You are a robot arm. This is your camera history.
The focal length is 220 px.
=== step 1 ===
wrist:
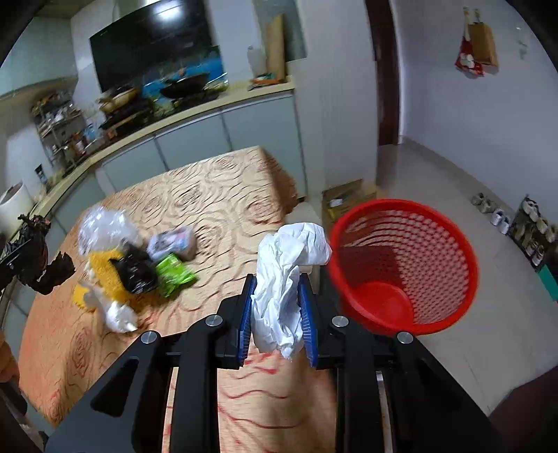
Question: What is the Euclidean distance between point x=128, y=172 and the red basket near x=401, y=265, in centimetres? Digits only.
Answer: 125.8

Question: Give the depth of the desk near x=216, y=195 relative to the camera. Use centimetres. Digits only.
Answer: 37.6

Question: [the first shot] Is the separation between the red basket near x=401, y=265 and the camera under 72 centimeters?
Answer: yes

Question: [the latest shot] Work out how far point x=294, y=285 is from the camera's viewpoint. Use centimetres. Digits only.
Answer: 10.8

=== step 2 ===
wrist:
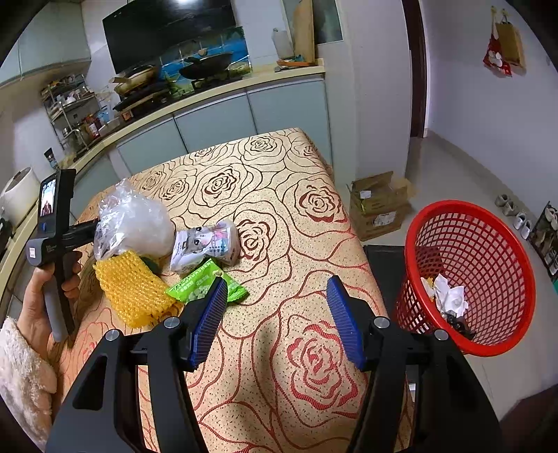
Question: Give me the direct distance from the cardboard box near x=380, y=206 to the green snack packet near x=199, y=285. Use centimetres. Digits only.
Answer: 91.0

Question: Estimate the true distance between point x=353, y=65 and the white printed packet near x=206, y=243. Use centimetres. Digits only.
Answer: 81.1

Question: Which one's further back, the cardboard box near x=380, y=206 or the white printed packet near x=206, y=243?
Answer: cardboard box

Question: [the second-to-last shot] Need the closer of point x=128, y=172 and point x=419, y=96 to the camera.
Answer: point x=128, y=172

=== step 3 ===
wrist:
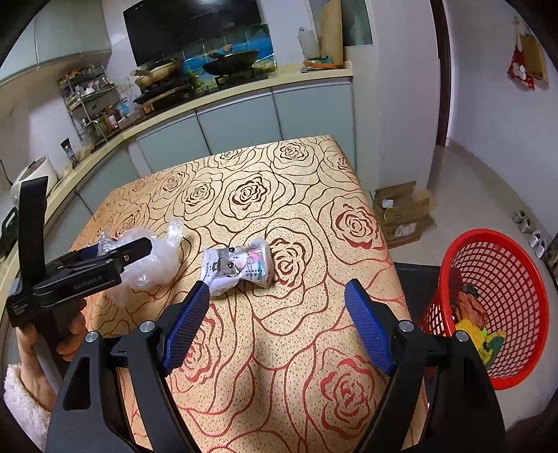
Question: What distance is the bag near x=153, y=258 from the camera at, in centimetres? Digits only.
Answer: 20.2

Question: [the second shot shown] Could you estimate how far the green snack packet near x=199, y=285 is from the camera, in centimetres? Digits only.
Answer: 17.5

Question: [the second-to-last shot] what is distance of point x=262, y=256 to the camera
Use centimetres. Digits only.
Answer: 21.5

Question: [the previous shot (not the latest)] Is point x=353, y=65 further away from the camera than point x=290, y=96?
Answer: no

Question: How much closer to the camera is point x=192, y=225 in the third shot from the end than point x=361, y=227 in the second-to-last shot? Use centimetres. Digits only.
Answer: 64.2

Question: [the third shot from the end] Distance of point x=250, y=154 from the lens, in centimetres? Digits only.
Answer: 48.8

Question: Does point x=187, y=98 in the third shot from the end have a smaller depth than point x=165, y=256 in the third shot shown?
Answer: no

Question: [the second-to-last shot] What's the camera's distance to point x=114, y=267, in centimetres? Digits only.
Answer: 16.0

